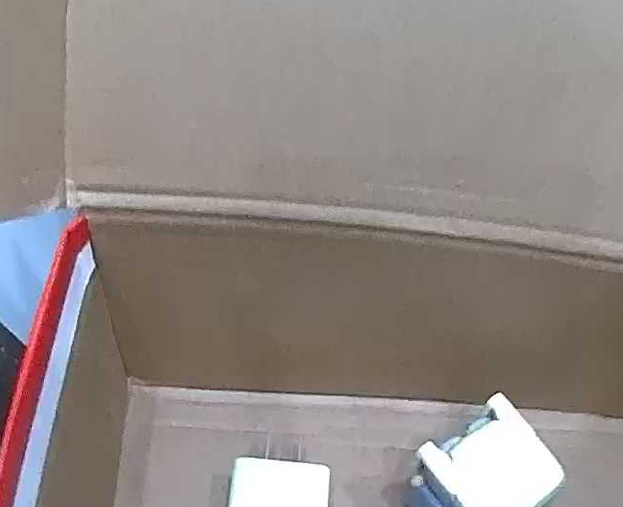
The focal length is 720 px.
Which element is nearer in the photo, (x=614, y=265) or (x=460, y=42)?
(x=460, y=42)

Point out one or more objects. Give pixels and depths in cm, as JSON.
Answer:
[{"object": "cardboard box", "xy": [476, 63], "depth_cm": 20.0}]

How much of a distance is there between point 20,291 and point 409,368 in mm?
231

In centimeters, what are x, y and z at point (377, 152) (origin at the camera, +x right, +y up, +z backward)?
(1.9, 3.0, -21.1)

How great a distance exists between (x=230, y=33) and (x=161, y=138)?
0.037 metres

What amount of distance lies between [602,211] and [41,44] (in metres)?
0.176

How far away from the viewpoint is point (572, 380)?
0.934ft

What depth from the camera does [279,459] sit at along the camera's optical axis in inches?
11.21

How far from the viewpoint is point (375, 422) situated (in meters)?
0.298

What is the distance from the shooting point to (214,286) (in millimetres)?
246

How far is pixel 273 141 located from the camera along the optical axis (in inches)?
8.30

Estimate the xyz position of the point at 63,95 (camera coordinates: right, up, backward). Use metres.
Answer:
(-0.074, 0.050, -0.204)

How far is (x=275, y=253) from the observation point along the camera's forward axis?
0.232m

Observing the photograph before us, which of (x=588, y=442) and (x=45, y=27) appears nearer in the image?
(x=45, y=27)

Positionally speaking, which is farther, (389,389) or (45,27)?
(389,389)

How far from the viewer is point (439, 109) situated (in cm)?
20.6

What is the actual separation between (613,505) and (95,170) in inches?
9.85

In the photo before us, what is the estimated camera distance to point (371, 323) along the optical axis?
262mm
